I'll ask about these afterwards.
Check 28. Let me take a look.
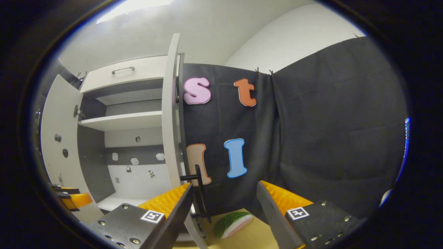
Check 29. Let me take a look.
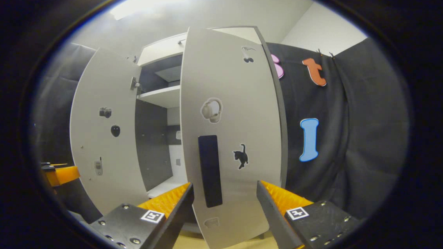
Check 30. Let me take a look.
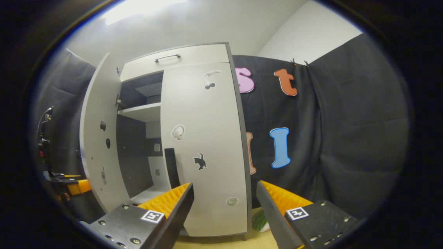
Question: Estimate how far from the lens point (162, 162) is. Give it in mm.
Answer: 656 mm

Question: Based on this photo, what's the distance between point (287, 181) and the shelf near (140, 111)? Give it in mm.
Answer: 1070 mm

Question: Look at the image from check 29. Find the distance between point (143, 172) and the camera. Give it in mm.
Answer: 390 mm

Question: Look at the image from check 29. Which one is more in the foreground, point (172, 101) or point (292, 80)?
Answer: Point (172, 101)

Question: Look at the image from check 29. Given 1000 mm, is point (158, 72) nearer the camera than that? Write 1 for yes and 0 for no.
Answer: 1

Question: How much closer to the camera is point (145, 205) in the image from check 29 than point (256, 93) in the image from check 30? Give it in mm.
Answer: 785 mm

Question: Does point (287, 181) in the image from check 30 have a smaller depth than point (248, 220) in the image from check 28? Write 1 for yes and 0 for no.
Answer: 0

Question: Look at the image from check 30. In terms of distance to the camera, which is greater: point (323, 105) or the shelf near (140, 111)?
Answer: Point (323, 105)

